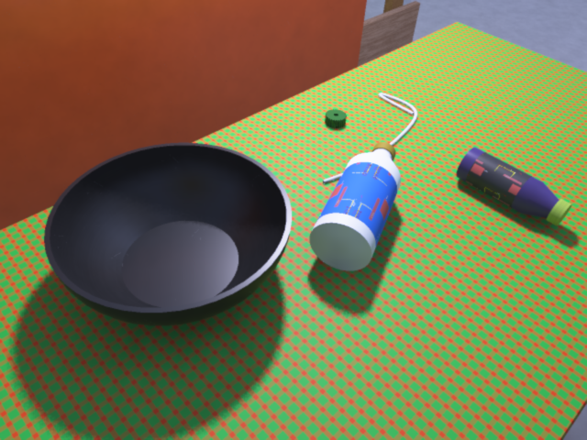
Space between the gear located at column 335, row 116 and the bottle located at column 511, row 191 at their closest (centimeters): 18.5
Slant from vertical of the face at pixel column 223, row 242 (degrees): 90
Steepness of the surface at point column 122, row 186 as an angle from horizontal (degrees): 60
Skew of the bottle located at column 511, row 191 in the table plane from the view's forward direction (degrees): 46
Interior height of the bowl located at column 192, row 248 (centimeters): 7.2
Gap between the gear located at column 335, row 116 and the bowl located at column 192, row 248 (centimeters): 21.5
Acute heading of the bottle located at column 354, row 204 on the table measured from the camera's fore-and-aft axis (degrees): 20
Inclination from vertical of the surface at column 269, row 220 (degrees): 36
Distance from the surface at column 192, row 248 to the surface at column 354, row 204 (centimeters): 18.6
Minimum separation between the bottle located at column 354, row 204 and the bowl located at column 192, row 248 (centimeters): 2.8
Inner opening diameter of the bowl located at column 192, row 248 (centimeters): 22.6
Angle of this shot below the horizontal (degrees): 44
